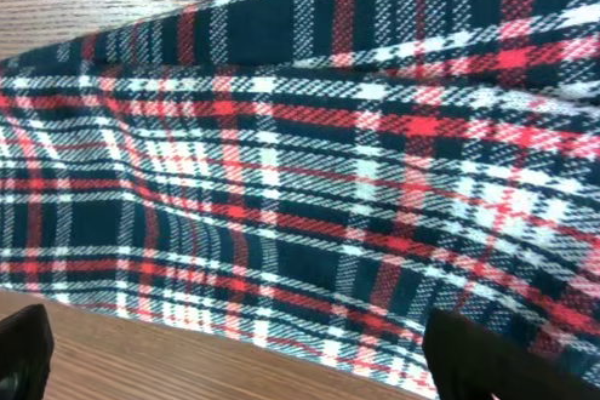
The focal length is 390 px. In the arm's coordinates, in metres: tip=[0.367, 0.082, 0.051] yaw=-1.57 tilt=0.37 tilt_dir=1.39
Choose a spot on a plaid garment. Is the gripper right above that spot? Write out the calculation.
Plaid garment: pixel (166, 176)
Where the gripper would land: (288, 250)
Error right in the picture ≈ -0.044 m
Error up in the picture ≈ 0.020 m
Picture right, in the arm's axes = (cos(yaw), sin(yaw)) = (cos(-1.57), sin(-1.57)) = (0.001, -1.000)
Picture up, in the arm's axes = (-sin(yaw), cos(yaw)) = (1.000, 0.001)
Move = error right · picture right + error up · picture up = -0.044 · (0.001, -1.000) + 0.020 · (1.000, 0.001) = (0.020, 0.044) m
Target = tip + move = (0.367, 0.082) + (0.020, 0.044) = (0.387, 0.126) m
Length of the move = √(0.020² + 0.044²) = 0.048 m
Lined up (within 0.02 m)? 0.048 ≥ 0.02, so no
